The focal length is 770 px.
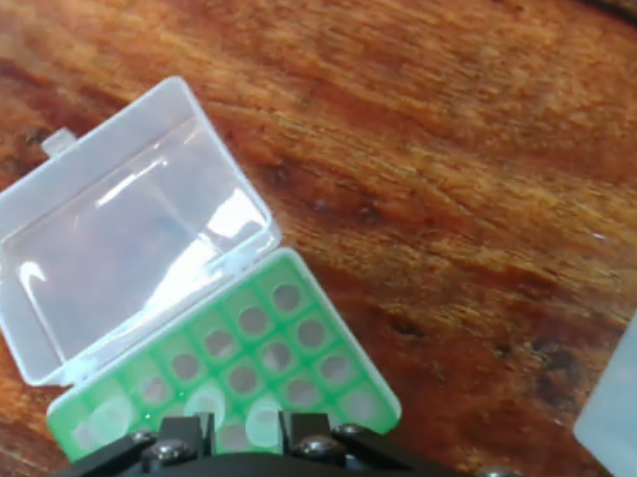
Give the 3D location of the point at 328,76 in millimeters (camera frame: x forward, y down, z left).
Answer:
(446, -94, -6)

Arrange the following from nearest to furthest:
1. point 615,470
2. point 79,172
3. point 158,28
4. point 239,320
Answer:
point 239,320 → point 79,172 → point 615,470 → point 158,28

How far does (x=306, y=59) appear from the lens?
44.5 cm

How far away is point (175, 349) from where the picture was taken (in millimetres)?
317

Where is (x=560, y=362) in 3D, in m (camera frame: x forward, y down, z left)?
(0.460, 0.071, -0.138)

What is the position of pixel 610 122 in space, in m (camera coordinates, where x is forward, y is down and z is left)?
(0.453, -0.066, -0.165)

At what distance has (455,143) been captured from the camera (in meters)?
0.451

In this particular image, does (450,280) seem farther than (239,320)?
Yes

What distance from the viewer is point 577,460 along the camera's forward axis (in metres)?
0.463

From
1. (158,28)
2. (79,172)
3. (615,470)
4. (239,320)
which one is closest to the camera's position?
(239,320)

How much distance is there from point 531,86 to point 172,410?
0.901 feet

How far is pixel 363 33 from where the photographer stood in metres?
0.445

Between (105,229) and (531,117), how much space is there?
247 millimetres

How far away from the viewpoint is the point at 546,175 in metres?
0.454

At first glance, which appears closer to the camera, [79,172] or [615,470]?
[79,172]

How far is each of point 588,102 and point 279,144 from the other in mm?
177

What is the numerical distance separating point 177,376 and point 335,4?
240 mm

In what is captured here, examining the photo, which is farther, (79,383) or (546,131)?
(546,131)

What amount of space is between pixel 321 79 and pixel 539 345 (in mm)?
197

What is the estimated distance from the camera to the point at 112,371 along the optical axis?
0.316 metres

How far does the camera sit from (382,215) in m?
0.452

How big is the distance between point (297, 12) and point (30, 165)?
180 mm

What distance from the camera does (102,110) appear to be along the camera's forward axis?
1.450 ft
